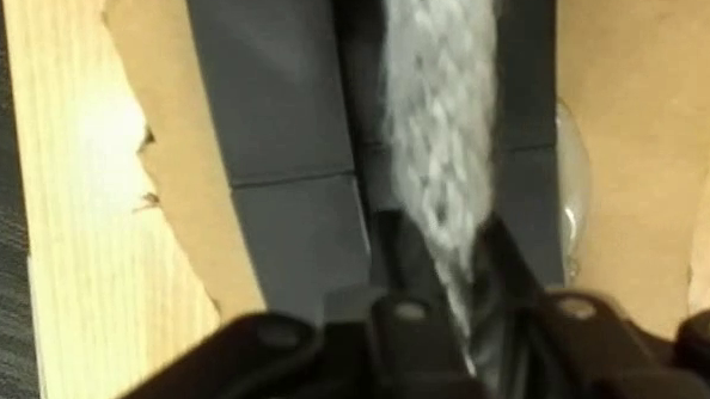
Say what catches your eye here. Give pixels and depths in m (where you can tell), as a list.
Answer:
- board (259,14): 0.155 m
- rope (445,14)

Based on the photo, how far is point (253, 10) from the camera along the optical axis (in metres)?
0.155

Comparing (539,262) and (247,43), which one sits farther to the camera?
(539,262)

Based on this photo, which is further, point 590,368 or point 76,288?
point 76,288

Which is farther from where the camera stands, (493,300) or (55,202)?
(55,202)

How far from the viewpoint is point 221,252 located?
201mm

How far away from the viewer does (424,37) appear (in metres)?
0.143

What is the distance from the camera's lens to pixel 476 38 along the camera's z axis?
143 millimetres

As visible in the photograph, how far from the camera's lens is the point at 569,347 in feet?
0.392

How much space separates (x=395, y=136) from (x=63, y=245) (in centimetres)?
16.1

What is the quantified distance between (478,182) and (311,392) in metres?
0.054

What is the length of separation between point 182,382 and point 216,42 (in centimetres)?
7.3

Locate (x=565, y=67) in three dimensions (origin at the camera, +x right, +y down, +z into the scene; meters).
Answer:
(0.045, -0.028, 0.193)

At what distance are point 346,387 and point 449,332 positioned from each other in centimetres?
1.7

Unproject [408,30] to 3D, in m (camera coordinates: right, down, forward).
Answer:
(0.008, -0.027, 0.144)

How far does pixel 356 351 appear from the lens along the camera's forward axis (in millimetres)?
125

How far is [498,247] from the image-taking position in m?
0.153

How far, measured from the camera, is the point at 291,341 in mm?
116
